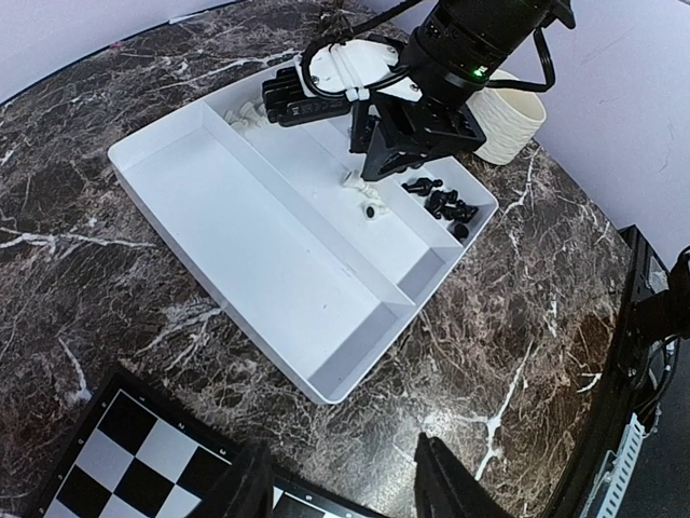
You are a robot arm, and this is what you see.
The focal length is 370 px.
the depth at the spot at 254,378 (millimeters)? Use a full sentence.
From where the picture was taken, the spot at 254,378 is about 253 mm away.
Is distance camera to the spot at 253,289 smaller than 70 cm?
yes
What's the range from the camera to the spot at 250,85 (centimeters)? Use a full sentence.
In this image, the depth of the spot at 250,85 is roughly 33.7 cm.
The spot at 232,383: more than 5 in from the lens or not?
yes
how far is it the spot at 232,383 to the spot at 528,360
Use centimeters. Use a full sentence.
The Euclidean distance from the spot at 232,383 to the spot at 528,360 measures 27.7 cm.
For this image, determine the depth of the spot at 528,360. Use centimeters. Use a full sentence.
Along the camera's viewing axis, the spot at 528,360 is 32.5 cm out.
